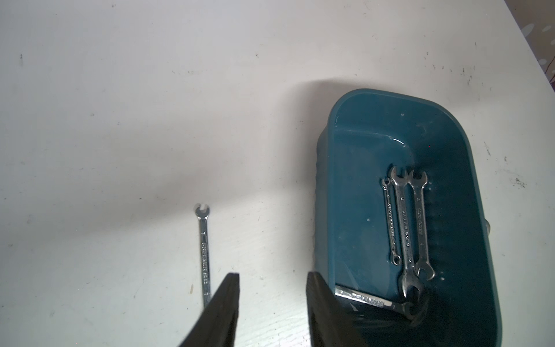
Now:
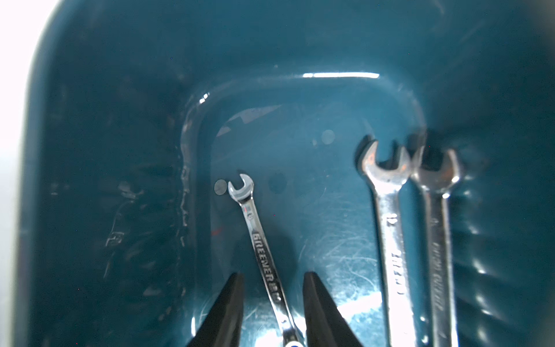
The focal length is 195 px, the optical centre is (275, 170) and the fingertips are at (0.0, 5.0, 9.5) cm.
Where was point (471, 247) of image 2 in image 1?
[431, 208]
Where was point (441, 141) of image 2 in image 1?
[420, 168]
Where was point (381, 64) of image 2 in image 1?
[397, 135]
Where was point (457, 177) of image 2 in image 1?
[426, 182]
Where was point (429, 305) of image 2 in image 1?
[416, 233]
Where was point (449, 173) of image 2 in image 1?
[424, 180]
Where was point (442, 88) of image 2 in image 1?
[420, 149]
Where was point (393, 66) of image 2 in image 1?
[402, 137]
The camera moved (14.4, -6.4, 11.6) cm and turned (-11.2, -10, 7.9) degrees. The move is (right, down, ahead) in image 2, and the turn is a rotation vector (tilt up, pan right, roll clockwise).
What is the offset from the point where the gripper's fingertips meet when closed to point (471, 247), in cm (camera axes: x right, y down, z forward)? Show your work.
Match in image 1: (431, 208)
Lens distortion: small
With the camera's turn undone = (431, 208) rotated by (11.2, 10, -7.9) degrees = (497, 145)
Disparity in y = 145 - 247 = -102 px
Pixels from centre = 145 - 170 = -25 px
Depth = (focal length * move down - pixels from centre * move ahead) / disparity = (195 * (-6.4) - (-25) * 11.6) / (-102) = (-1248 - (-290)) / (-102) = -958 / (-102) = 9.4 cm
Right of the camera ~ 9.5 cm
Down from the camera ~ 3.5 cm
From the fingertips = (right, down, depth) - fingertips = (9.5, 3.5, 9.4) - (0.0, 5.0, 9.5) = (9.5, -1.5, -0.1) cm
Is that point where the fingertips would close? no
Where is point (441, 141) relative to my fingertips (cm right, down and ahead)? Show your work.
Match in image 1: (420, 168)
Lens distortion: small
With the camera's turn undone = (420, 168) rotated by (11.2, 10, -7.9) degrees = (483, 98)
Disparity in y = 98 - 141 = -43 px
Pixels from centre = 98 - 170 = -72 px
Depth = (focal length * move down - pixels from centre * move ahead) / disparity = (195 * (-6.4) - (-72) * 11.6) / (-43) = (-1248 - (-835.2)) / (-43) = -412.8 / (-43) = 9.6 cm
Right of the camera ~ 8.3 cm
Down from the camera ~ -1.3 cm
From the fingertips = (right, down, depth) - fingertips = (8.3, -1.3, 9.6) - (0.0, 5.0, 9.5) = (8.3, -6.3, 0.1) cm
Is that point where the fingertips would close? no
